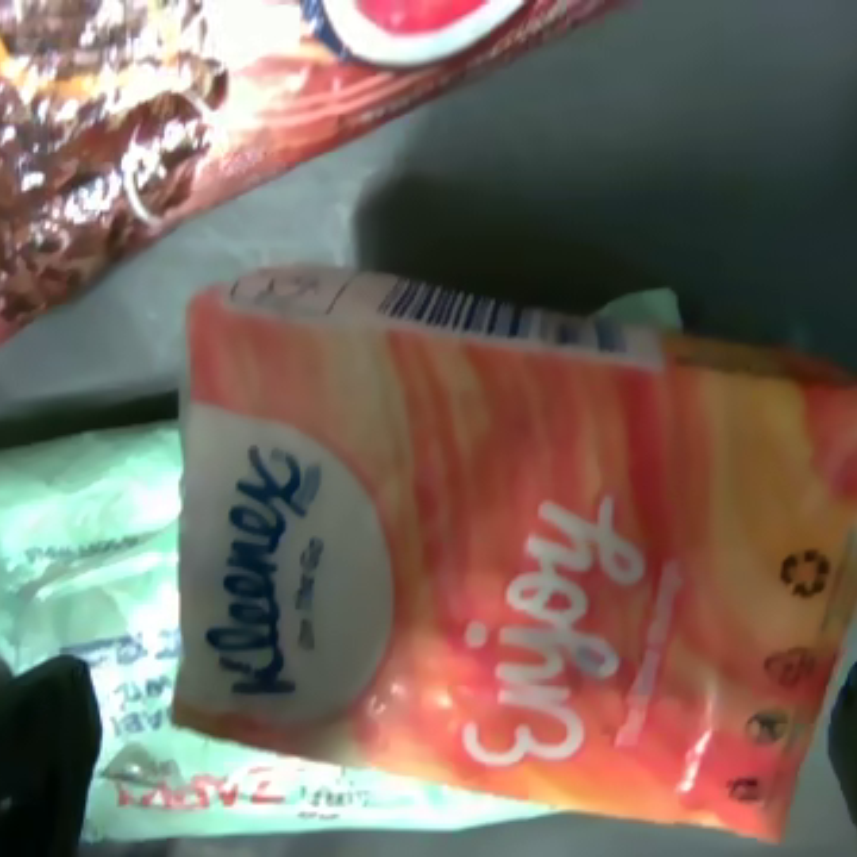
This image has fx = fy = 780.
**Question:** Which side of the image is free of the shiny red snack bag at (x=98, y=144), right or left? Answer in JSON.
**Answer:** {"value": "right"}

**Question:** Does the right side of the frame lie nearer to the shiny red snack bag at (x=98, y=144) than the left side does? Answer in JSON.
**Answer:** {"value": "no"}

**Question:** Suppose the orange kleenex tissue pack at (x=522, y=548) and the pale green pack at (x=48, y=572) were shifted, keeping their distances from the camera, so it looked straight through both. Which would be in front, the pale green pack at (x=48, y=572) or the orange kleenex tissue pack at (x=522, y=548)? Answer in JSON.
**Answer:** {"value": "the orange kleenex tissue pack"}

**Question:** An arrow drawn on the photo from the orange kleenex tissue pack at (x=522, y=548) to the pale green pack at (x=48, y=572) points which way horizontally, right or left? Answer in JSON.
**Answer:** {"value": "left"}

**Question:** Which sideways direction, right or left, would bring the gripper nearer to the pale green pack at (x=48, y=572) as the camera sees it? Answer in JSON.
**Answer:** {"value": "left"}

